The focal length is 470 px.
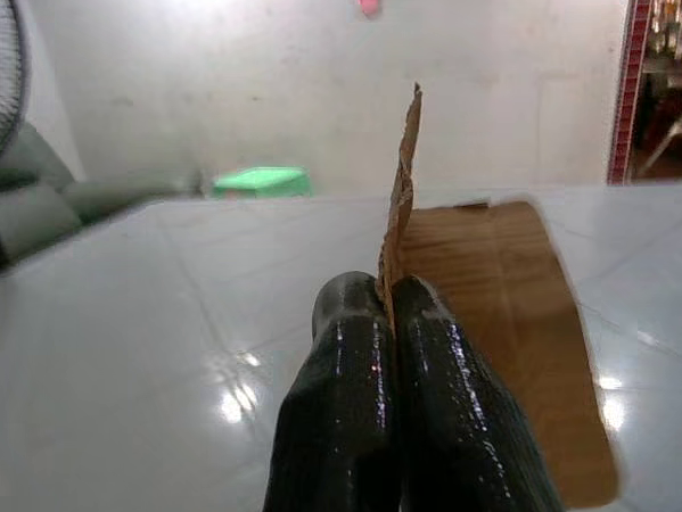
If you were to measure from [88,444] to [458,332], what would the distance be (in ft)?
0.748

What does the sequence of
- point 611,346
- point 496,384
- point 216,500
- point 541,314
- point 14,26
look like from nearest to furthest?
point 496,384, point 541,314, point 216,500, point 611,346, point 14,26

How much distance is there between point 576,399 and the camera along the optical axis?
11.7 cm

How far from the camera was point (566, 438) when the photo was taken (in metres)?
0.113

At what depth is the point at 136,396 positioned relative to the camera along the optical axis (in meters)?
0.262

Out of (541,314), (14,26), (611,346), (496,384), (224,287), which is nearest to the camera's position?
(496,384)

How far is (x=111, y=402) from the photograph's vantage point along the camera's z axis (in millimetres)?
259

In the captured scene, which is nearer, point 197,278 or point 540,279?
point 540,279

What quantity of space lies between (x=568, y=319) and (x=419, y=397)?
3.36 inches

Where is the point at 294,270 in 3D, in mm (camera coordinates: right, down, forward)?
(-42, 13, 413)

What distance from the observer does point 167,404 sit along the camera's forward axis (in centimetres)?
25.3

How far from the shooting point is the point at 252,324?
0.325 meters

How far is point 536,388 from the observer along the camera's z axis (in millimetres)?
121

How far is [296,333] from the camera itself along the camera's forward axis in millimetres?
309

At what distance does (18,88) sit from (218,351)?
42.9 centimetres

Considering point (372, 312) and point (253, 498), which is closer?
point (372, 312)

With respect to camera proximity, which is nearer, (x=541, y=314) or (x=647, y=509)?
(x=541, y=314)

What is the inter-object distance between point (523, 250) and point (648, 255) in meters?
0.290

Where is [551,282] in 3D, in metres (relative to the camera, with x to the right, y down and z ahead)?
(0.064, 0.008, 0.140)

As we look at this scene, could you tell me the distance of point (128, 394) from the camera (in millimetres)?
264

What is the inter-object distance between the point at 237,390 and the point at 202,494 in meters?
0.069

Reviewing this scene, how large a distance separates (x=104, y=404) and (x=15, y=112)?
0.427m

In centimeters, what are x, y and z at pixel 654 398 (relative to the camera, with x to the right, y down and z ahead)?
(15.1, 6.9, 21.8)
